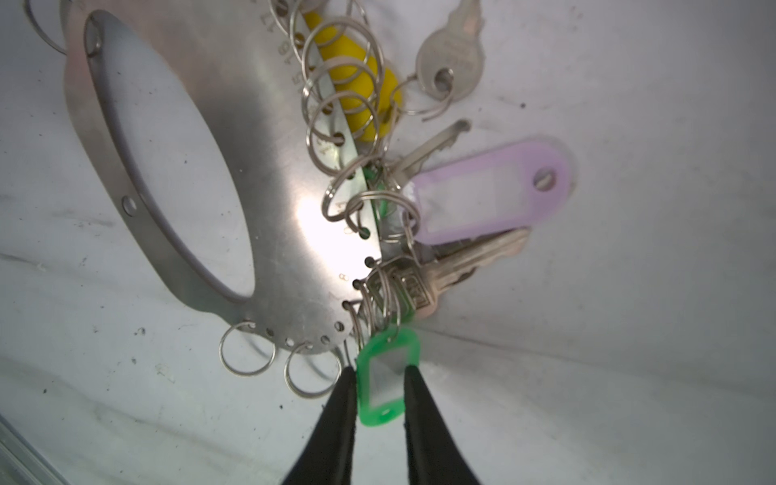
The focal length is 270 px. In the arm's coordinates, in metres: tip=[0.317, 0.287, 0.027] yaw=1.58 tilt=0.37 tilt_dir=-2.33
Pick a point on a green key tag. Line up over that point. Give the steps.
Green key tag: pixel (392, 351)
Going straight down, the gripper lands at: (374, 383)
Offset right in the picture: about 0.006 m
Offset up in the picture: about 0.014 m
Picture right, in the arm's axes = (cos(yaw), sin(yaw)) = (cos(1.58), sin(1.58)) = (-0.009, 1.000)
Picture up, in the arm's axes = (-sin(yaw), cos(yaw)) = (-1.000, -0.009)
Move = offset right * picture right + offset up * picture up = 0.006 * (-0.009, 1.000) + 0.014 * (-1.000, -0.009) = (-0.014, 0.006) m
Goal = tip + move = (0.317, 0.287) + (-0.014, 0.006) = (0.303, 0.293) m
Length of the move = sqrt((-0.014)^2 + 0.006^2) = 0.015 m
Lined up already (within 0.02 m)? 0.015 < 0.02, so yes
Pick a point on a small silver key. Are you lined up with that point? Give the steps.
Small silver key: pixel (451, 56)
Going straight down, the gripper lands at: (374, 383)
Offset right in the picture: about 0.020 m
Offset up in the picture: about 0.099 m
Picture right, in the arm's axes = (cos(yaw), sin(yaw)) = (cos(1.58), sin(1.58)) = (-0.009, 1.000)
Picture up, in the arm's axes = (-sin(yaw), cos(yaw)) = (-1.000, -0.009)
Move = offset right * picture right + offset up * picture up = 0.020 * (-0.009, 1.000) + 0.099 * (-1.000, -0.009) = (-0.099, 0.019) m
Goal = tip + move = (0.317, 0.287) + (-0.099, 0.019) = (0.218, 0.306) m
Length of the move = sqrt((-0.099)^2 + 0.019^2) = 0.101 m
Lined up (within 0.02 m)? 0.101 >= 0.02, so no
